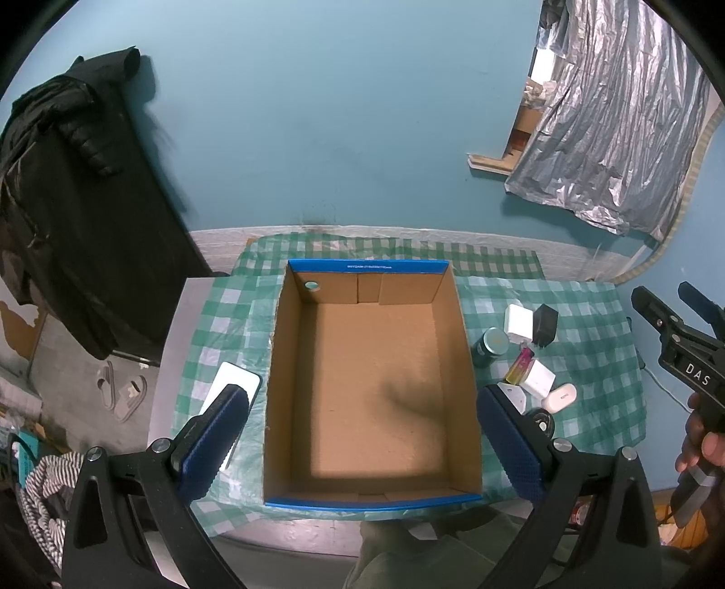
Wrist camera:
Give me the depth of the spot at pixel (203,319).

about 43.5 centimetres

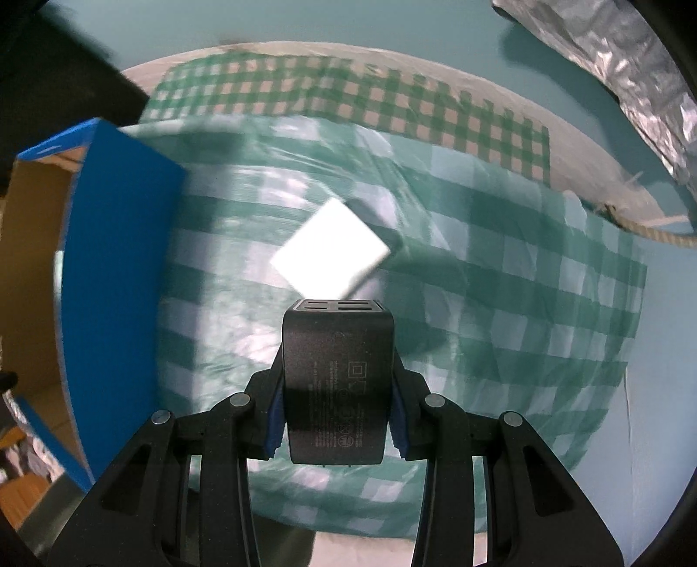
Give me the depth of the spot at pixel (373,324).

about 9.3 centimetres

